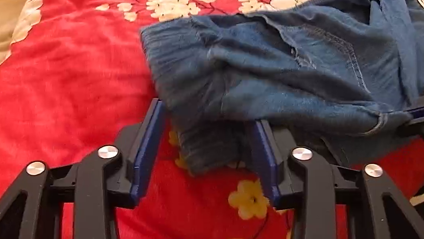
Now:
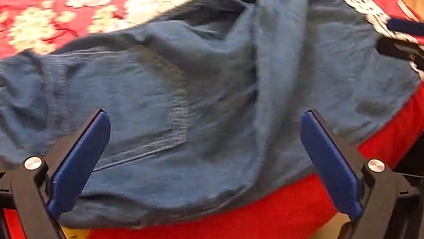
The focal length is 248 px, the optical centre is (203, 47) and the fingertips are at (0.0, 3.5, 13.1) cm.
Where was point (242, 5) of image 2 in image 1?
[368, 1]
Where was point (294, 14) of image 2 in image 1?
[400, 11]
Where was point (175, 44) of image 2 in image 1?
[343, 24]
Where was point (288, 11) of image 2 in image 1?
[397, 8]
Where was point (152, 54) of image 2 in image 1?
[321, 31]
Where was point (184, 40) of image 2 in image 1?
[346, 22]
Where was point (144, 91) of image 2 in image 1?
[325, 60]
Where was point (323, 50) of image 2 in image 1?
[420, 41]
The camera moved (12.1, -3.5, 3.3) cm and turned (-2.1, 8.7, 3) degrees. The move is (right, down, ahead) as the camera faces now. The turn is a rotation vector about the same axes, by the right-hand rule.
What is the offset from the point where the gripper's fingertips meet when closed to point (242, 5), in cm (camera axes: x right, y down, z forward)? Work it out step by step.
Same point in image 1: (368, 1)
Lens distortion: too large to triangulate
Depth by eye ≈ 24.3 cm
Right of the camera ≈ 4.0 cm
Down from the camera ≈ -4.1 cm
Offset = (right, down, depth) - fingertips = (4.0, -4.1, 24.3) - (0.0, 3.5, 13.1) = (4.0, -7.6, 11.2) cm
Between the fingers? no
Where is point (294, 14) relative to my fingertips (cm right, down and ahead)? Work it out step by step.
Same point in image 1: (400, 11)
Lens distortion: too large to triangulate
Depth by eye ≈ 25.1 cm
Right of the camera ≈ 9.8 cm
Down from the camera ≈ -3.5 cm
Offset = (right, down, depth) - fingertips = (9.8, -3.5, 25.1) - (0.0, 3.5, 13.1) = (9.8, -7.0, 12.0) cm
Between the fingers? no
